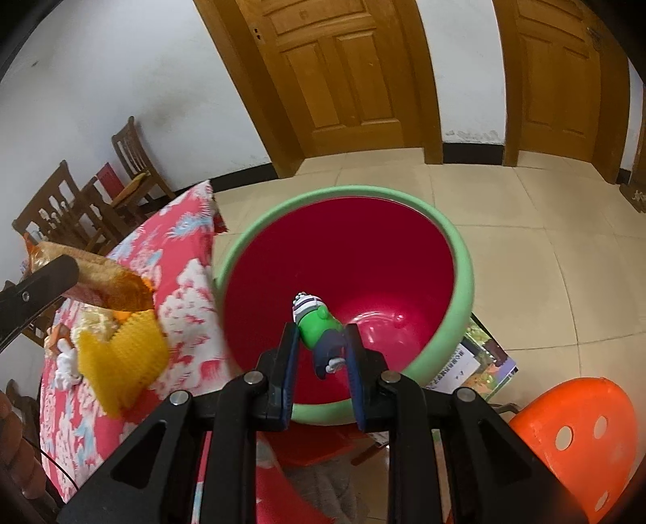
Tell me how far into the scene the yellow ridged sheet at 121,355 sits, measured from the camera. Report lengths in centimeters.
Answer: 15.6
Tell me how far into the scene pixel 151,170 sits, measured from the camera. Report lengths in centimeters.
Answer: 145.2
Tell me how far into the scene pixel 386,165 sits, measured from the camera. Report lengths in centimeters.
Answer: 124.2
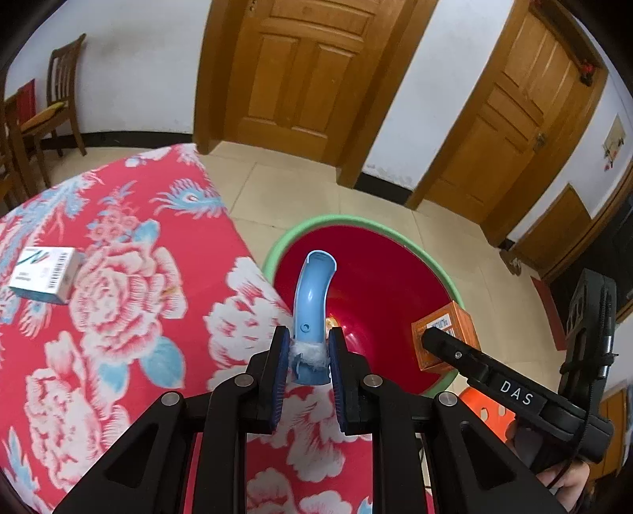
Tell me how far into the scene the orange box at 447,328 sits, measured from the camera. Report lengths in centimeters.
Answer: 16.4
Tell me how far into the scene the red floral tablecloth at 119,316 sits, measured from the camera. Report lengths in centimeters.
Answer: 14.3
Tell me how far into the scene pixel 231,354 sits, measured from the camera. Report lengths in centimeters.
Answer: 15.8
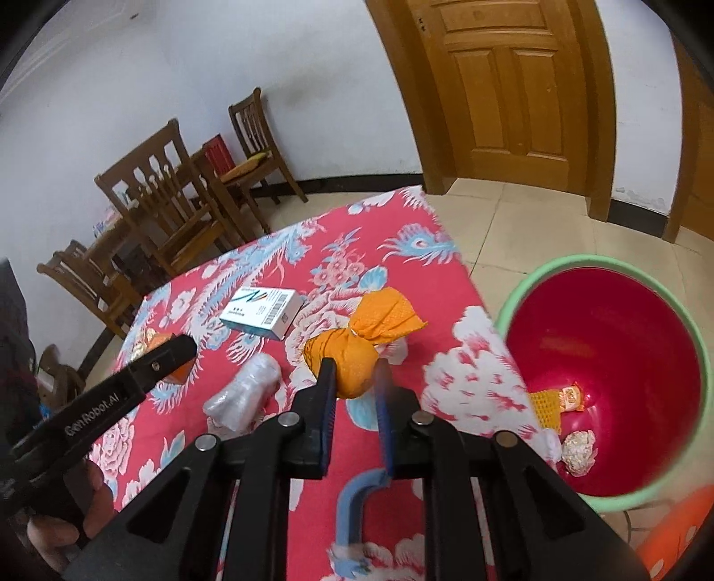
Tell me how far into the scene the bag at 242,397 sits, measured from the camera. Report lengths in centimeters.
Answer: 19.0
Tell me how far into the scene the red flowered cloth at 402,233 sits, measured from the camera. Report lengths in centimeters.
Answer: 30.6
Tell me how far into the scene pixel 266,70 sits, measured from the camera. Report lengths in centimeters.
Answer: 121.3
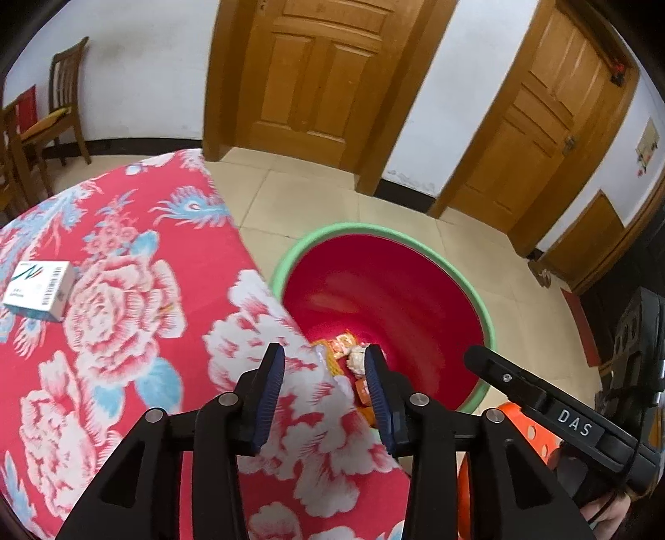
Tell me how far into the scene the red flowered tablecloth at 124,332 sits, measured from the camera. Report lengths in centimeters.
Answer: 13.9
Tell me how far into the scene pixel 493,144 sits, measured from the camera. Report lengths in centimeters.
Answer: 112.6
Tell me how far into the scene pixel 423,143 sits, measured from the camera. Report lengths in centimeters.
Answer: 106.7
